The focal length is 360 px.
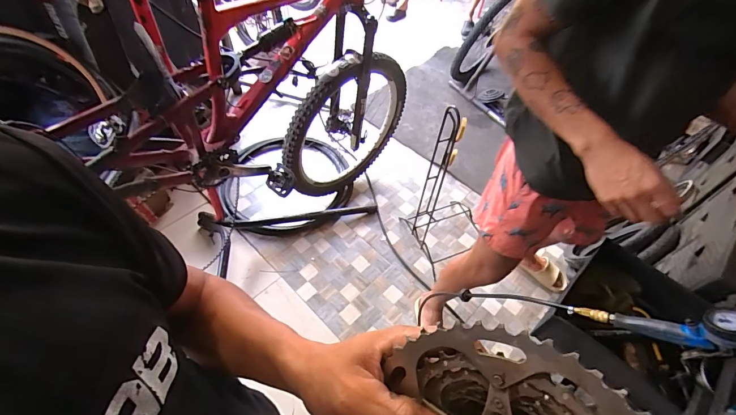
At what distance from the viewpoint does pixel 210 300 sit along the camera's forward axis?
0.38 metres

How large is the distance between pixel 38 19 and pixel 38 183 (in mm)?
1639

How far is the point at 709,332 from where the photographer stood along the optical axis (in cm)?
59.0

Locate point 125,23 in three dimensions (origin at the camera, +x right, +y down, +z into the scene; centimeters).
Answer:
(-87.3, -66.1, 128.9)

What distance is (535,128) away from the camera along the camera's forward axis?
2.487 feet

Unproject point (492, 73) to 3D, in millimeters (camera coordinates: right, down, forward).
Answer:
(877, -945, 2529)

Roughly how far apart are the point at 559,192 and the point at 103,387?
81.7 cm

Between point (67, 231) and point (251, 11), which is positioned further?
point (251, 11)

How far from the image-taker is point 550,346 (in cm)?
19.2

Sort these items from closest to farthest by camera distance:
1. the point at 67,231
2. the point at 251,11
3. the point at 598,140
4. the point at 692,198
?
the point at 67,231 → the point at 598,140 → the point at 251,11 → the point at 692,198

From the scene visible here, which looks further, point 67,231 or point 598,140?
point 598,140

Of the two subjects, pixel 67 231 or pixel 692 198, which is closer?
pixel 67 231

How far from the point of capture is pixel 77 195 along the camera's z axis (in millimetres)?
227

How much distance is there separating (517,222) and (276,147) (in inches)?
57.47

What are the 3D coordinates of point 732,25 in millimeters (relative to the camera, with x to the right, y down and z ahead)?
(500, -249, 491)

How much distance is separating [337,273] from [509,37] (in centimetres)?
120.2

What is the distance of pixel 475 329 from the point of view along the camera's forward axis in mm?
211

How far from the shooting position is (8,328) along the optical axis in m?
0.17

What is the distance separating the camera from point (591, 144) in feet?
1.84

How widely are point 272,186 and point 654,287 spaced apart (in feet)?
3.55

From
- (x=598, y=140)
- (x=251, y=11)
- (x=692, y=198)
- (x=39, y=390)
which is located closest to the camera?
(x=39, y=390)

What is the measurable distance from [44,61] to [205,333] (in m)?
1.47

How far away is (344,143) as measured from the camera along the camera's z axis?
6.453 ft
